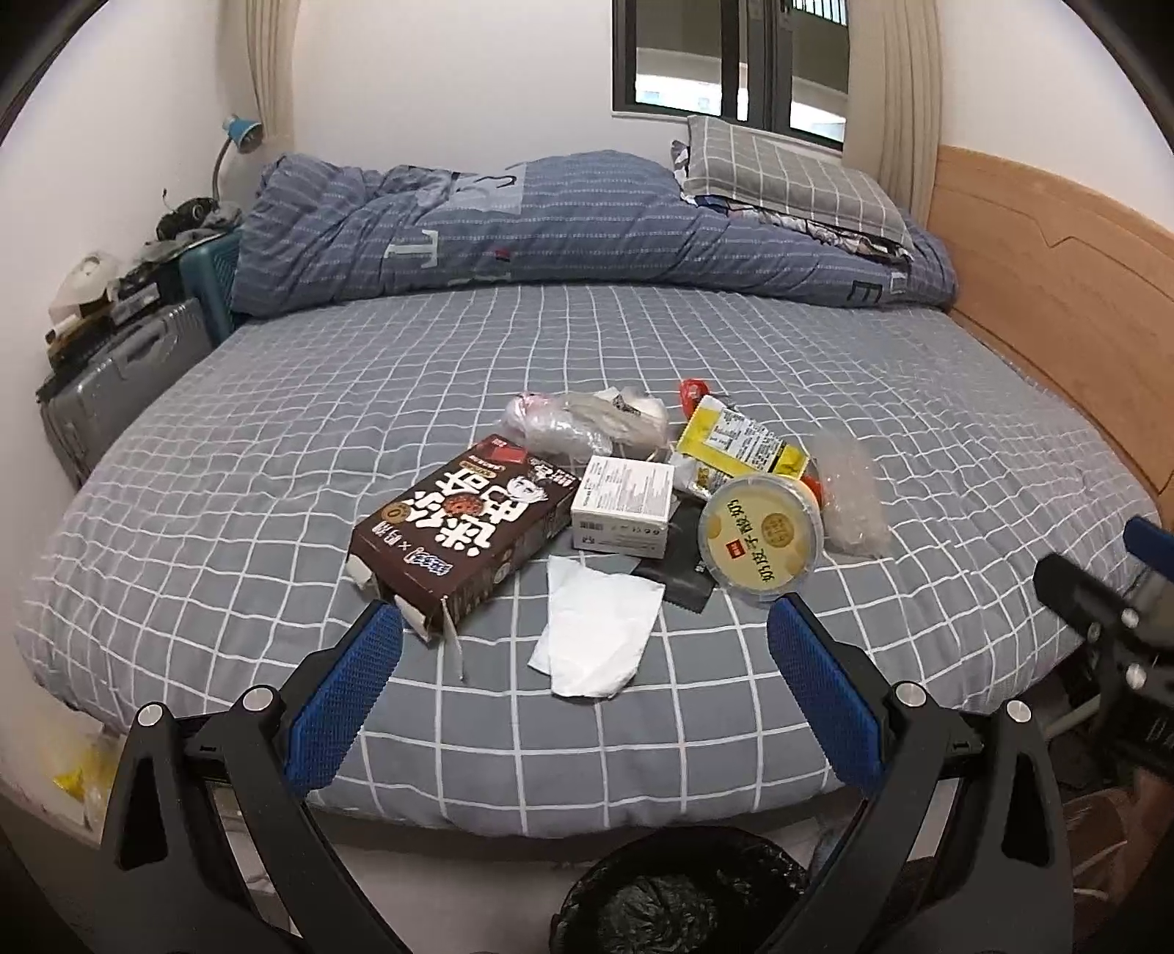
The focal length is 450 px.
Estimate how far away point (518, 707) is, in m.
0.238
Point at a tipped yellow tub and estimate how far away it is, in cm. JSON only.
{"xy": [759, 539], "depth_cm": 28.0}
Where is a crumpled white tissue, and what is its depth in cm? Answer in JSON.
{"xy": [597, 635], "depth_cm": 26.9}
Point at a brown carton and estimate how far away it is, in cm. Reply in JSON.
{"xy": [458, 524], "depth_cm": 28.9}
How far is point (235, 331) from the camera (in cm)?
82.7
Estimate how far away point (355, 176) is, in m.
0.825
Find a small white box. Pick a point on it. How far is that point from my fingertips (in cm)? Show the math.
Where the fingertips would meet: pixel (581, 600), depth ≈ 13.1 cm
Small white box: pixel (624, 503), depth ≈ 32.2 cm
Forward = object depth - fingertip depth = 32.2 - 13.1 = 19.1 cm
Right of the fingertips ≈ 3.0 cm
Down from the fingertips ≈ -2.0 cm
Total distance = sqrt(forward^2 + right^2 + down^2) = sqrt(19.1^2 + 3.0^2 + (-2.0)^2) = 19.4 cm
